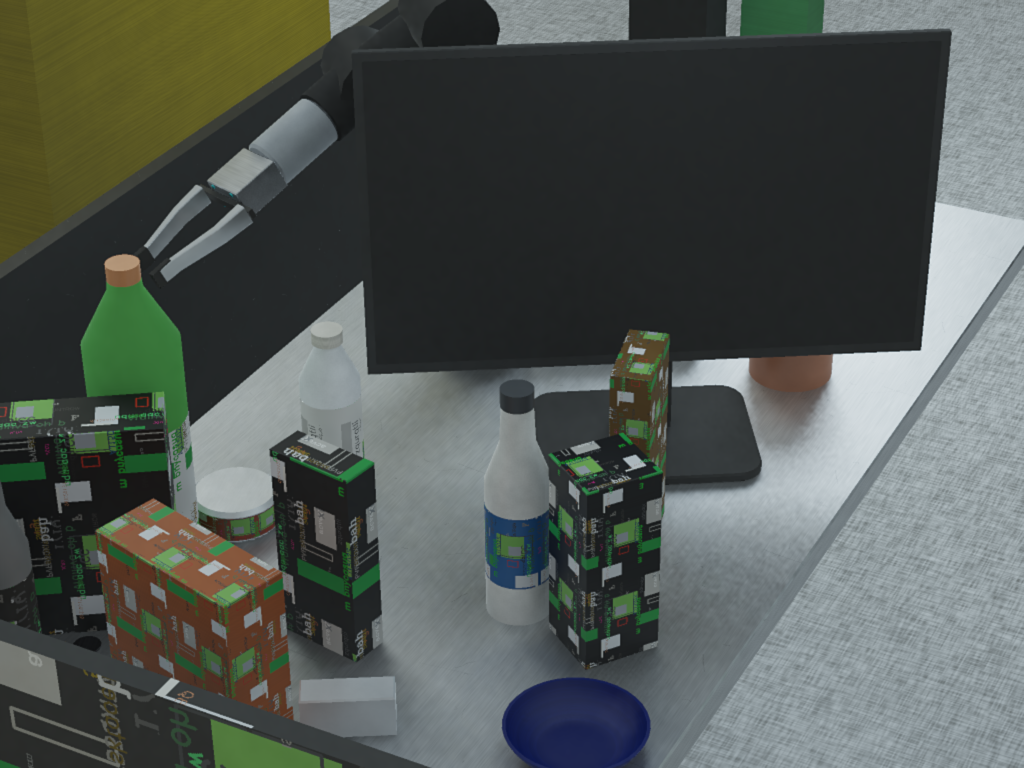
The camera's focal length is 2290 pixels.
Between the bowl at column 576, row 724 and the can at column 236, row 503, what's the distance? Roughly is fine.
About 0.4m

Between the box at column 327, row 544 and the spot at pixel column 767, row 385, what's the distance? Roughly is fine.
About 0.6m

Between the spot at pixel column 345, row 312 and the spot at pixel column 1019, row 256, what's the distance? Roughly is fine.
About 0.8m

